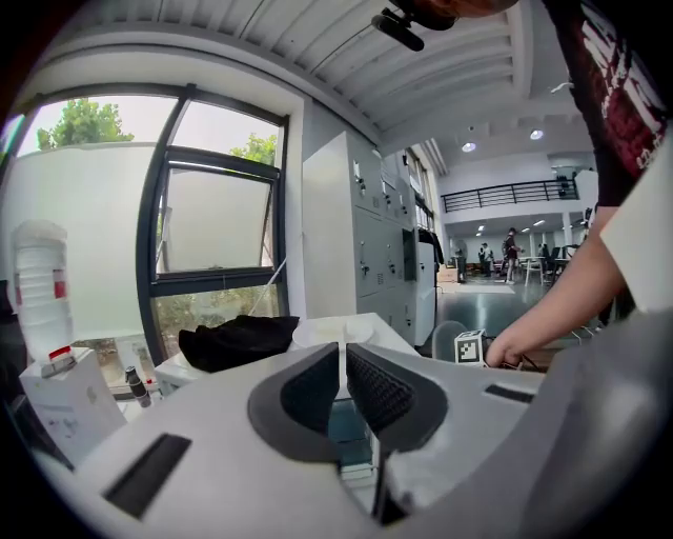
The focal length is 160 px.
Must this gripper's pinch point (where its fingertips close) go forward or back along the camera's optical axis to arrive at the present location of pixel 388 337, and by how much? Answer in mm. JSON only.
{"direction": "forward", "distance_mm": 153}

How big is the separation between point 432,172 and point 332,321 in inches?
231.39

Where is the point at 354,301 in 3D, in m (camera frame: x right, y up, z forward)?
(0.076, -0.169, 0.725)

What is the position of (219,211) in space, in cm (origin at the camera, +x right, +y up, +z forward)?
(-88.4, 40.4, 97.9)

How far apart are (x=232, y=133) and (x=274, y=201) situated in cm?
72.9

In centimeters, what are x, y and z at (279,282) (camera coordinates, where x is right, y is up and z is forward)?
(-46.1, -13.3, 118.1)

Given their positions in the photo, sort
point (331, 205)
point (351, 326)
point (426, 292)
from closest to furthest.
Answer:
point (351, 326) < point (331, 205) < point (426, 292)

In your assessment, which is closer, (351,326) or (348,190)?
(351,326)

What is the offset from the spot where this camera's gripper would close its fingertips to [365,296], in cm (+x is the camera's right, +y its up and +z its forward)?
(12.5, -10.0, 66.1)

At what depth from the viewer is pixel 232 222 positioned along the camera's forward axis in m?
1.08

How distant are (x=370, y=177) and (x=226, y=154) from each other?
102.1 cm

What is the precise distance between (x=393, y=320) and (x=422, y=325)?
1.997ft

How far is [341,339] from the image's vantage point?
0.25 metres

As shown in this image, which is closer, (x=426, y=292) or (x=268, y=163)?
(x=268, y=163)

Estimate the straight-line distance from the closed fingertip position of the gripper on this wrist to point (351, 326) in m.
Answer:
0.21

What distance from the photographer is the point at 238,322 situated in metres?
0.32

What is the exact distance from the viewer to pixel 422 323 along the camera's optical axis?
54.11 inches

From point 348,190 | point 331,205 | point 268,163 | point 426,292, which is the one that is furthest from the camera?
point 426,292

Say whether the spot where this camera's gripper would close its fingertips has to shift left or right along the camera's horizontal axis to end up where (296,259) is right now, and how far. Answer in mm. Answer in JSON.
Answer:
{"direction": "left", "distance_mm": 300}

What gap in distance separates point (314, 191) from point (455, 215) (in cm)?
513.7

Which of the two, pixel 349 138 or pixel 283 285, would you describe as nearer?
pixel 349 138

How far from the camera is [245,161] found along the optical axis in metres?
0.95

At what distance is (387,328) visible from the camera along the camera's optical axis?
12.03 inches

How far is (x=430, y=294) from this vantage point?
1.51 meters

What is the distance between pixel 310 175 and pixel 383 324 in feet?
3.18

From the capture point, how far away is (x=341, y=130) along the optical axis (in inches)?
53.06

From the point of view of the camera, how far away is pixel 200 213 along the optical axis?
0.88 m
